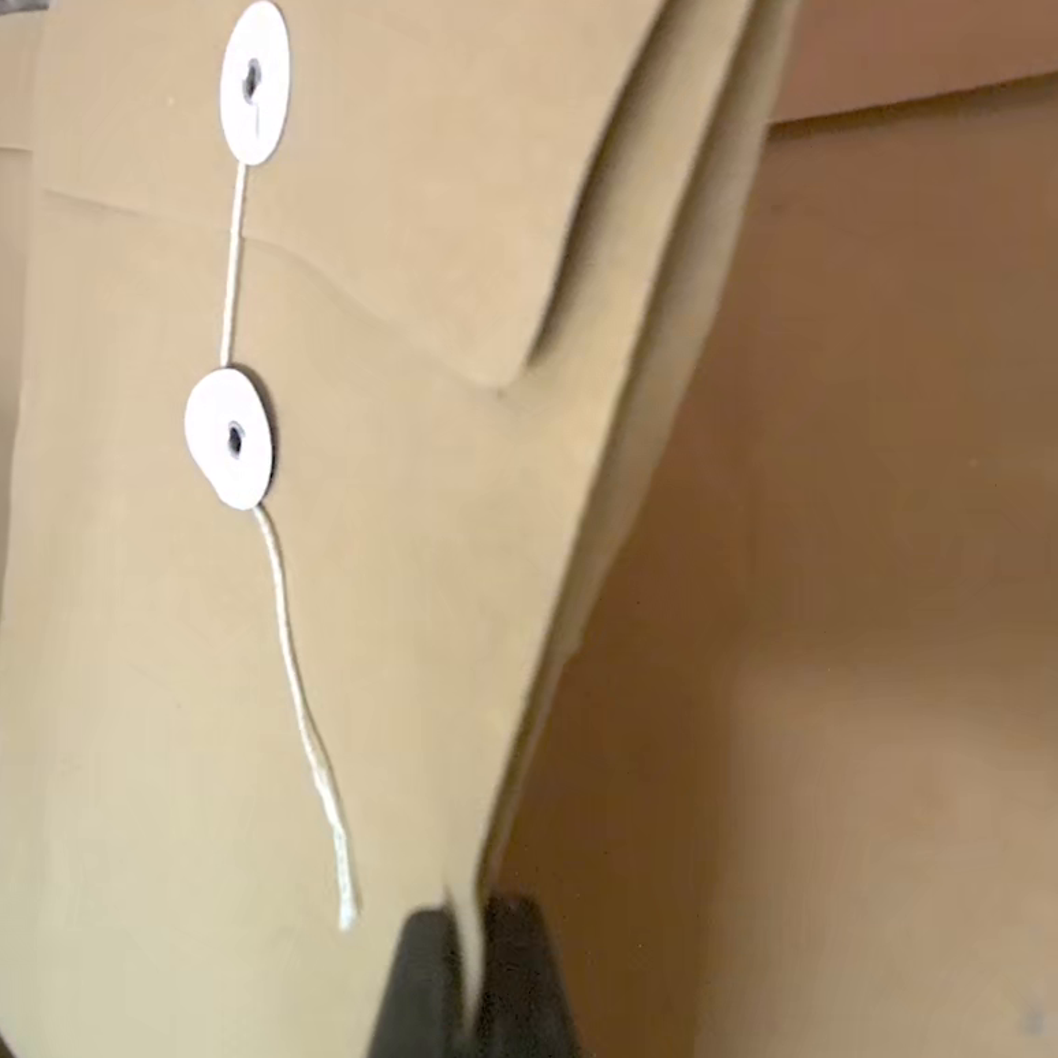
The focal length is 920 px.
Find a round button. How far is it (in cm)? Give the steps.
Location: (224, 409)
Edge pixels: (208, 374), (253, 507)
Apparent span = sqrt((253 - 208)^2 + (507 - 374)^2) = 140 px
Real span: about 2.5 cm
Distance = focal length * real span / apparent span = 920 * 2.5 / 140 = 16.4 cm
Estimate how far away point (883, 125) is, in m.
0.156
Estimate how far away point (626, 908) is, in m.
0.173
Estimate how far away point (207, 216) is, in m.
0.172
